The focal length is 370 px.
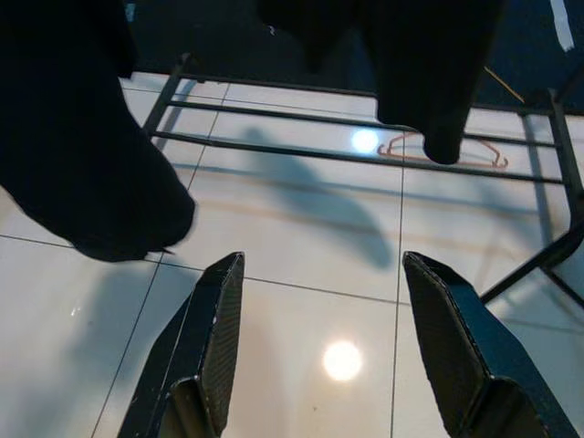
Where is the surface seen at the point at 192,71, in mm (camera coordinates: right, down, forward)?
(-297, -422, 1094)

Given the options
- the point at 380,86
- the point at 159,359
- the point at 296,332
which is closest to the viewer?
the point at 159,359

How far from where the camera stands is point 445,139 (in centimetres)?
54.0

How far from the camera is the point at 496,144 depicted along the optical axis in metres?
0.98

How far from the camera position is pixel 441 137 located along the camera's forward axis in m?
0.54

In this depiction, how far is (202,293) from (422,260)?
2.32 inches

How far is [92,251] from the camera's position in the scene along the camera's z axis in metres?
0.44

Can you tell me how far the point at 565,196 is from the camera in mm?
921

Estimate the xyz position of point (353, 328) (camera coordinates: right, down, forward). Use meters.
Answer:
(0.132, 0.250, 0.788)

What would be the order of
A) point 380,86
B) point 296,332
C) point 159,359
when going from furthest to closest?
point 296,332 > point 380,86 > point 159,359

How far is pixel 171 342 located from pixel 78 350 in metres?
0.89

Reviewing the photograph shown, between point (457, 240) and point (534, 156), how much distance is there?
0.33 m

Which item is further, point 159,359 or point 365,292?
point 365,292

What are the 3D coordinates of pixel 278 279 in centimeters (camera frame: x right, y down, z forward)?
(-3.1, 15.2, 83.8)

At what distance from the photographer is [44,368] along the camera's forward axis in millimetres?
781

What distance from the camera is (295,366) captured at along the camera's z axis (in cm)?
75.9

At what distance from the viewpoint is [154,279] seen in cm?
85.6

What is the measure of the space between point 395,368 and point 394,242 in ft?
0.92

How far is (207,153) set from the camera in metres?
1.02

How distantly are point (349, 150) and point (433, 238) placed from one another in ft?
1.07

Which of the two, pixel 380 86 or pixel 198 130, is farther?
pixel 198 130

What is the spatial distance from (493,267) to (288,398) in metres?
0.54

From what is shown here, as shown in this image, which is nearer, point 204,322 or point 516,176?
point 204,322
